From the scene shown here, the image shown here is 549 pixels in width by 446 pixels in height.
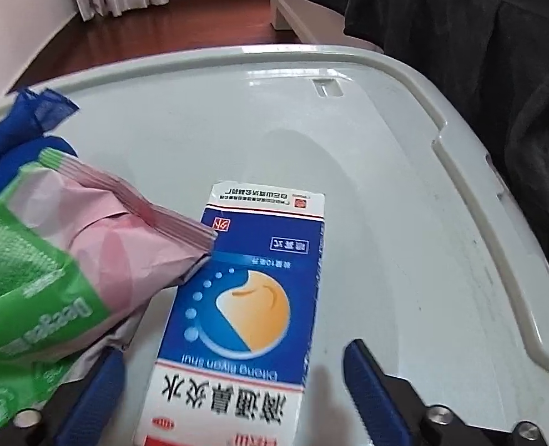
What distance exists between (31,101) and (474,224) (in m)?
0.255

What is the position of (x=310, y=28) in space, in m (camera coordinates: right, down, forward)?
(0.110, -0.534, 0.820)

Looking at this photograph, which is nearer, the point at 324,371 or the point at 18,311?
the point at 18,311

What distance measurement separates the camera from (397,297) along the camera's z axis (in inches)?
5.95

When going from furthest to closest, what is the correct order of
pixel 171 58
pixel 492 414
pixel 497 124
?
pixel 171 58 → pixel 497 124 → pixel 492 414

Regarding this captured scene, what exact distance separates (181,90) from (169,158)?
8.3cm

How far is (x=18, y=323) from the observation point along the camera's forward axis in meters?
0.082

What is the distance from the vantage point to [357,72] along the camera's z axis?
0.278 metres

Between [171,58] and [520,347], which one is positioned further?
[171,58]

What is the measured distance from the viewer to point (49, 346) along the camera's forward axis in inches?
3.55

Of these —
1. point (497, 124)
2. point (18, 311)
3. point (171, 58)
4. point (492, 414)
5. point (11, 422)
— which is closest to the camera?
point (11, 422)

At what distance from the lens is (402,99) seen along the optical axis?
0.259 meters

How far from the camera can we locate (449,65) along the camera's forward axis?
275 millimetres

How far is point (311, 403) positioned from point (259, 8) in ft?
5.757

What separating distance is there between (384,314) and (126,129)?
0.203m

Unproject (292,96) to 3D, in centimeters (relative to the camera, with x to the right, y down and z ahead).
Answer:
(1.5, -9.7, 24.7)

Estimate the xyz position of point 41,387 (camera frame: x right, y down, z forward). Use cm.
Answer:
(-8.6, 6.0, 9.4)

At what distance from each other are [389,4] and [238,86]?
249 mm

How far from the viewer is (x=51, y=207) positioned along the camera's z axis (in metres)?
0.110

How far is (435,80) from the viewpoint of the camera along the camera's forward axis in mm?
309

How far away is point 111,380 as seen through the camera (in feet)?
0.286

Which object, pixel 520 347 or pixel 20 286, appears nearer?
pixel 20 286

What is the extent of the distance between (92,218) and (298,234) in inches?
3.08
